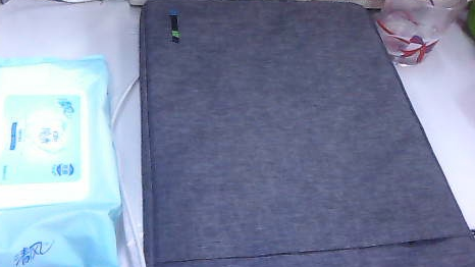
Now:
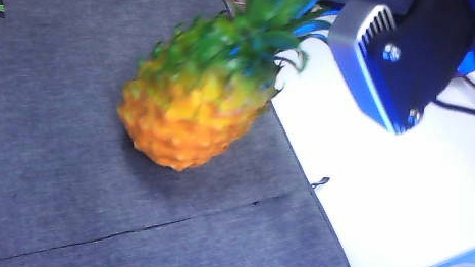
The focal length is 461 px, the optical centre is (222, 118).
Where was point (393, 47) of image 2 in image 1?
out of view
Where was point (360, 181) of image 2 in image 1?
out of view
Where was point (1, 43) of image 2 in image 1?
[175, 65]
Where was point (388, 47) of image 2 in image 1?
out of view
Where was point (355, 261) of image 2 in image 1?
out of view
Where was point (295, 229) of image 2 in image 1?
out of view
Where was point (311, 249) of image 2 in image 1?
out of view
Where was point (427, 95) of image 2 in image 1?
out of view
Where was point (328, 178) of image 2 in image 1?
out of view
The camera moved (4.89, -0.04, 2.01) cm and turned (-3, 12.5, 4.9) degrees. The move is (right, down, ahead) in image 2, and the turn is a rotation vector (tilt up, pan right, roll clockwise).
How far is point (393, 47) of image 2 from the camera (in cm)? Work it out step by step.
In image 1: out of view, so can't triangulate
Depth ≈ 19.5 cm
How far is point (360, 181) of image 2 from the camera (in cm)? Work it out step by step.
In image 1: out of view, so can't triangulate
Depth ≈ 47.3 cm
